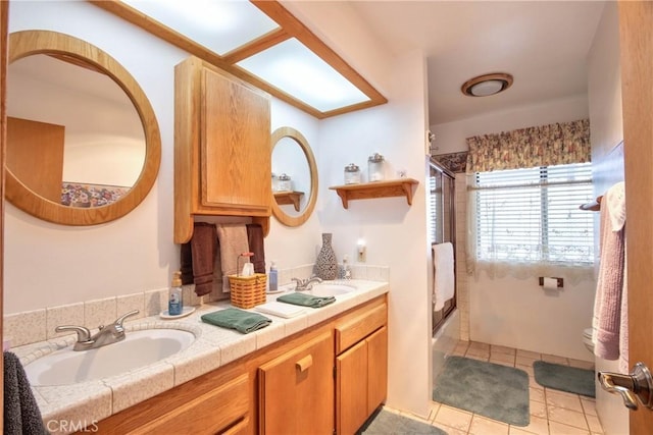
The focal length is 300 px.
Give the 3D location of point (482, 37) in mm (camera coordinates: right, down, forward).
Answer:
(1003, -1164, 1927)

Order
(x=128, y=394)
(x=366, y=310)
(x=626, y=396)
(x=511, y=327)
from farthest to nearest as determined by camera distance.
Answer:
(x=511, y=327) > (x=366, y=310) > (x=128, y=394) > (x=626, y=396)

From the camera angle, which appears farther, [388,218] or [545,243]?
[545,243]

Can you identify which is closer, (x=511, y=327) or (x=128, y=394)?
(x=128, y=394)

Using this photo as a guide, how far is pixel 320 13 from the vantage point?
141cm

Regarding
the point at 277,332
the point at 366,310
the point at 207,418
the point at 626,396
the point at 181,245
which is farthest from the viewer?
the point at 366,310

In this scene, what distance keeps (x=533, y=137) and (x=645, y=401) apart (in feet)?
9.75

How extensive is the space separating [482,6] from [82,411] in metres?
2.38

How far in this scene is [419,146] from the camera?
2086 mm

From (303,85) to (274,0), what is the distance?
799 millimetres

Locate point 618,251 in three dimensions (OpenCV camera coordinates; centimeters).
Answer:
(112, 13, 114)

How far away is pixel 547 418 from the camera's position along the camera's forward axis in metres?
1.99

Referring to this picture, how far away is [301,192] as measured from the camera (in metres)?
2.35

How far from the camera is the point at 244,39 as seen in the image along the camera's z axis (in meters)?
1.49

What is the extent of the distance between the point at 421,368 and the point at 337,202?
1.35 metres

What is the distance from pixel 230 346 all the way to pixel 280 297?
631 millimetres

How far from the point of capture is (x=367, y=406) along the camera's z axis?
1.88m

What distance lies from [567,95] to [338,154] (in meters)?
2.26

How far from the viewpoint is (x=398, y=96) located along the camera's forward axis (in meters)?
2.16

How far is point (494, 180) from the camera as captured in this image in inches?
122

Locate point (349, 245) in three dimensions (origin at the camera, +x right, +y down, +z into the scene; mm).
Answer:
(183, 219, 2379)

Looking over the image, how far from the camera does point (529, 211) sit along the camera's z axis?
295 cm

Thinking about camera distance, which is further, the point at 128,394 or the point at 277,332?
the point at 277,332
